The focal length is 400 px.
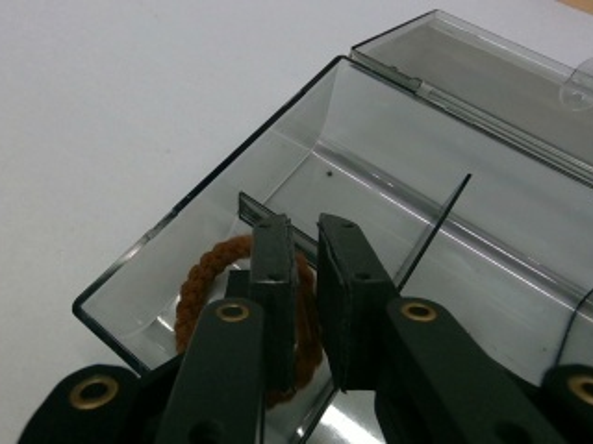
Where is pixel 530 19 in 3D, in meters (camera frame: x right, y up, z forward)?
(0.140, 0.122, 0.250)

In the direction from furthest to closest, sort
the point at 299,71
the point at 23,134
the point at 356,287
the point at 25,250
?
the point at 299,71
the point at 23,134
the point at 25,250
the point at 356,287

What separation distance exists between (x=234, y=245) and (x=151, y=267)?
25mm

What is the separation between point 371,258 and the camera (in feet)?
0.28

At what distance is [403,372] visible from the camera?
0.205 ft

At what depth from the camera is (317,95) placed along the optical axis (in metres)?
0.14

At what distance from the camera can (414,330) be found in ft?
0.21

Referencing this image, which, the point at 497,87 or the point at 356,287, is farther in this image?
the point at 497,87

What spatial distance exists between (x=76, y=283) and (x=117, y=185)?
0.04 m

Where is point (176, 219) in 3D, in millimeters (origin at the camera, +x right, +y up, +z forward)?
(-32, 1, 106)

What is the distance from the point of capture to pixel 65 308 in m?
0.13

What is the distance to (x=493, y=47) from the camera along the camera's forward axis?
230 mm

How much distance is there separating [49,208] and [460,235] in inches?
6.37

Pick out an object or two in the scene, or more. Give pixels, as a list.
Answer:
- brown braided hair tie (201, 272)
- clear plastic box (154, 243)
- thin clear divider (432, 230)

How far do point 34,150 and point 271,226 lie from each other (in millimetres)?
127

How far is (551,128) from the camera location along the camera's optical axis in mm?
202

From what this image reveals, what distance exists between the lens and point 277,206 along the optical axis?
16.2 cm

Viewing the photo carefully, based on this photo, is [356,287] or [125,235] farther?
[125,235]
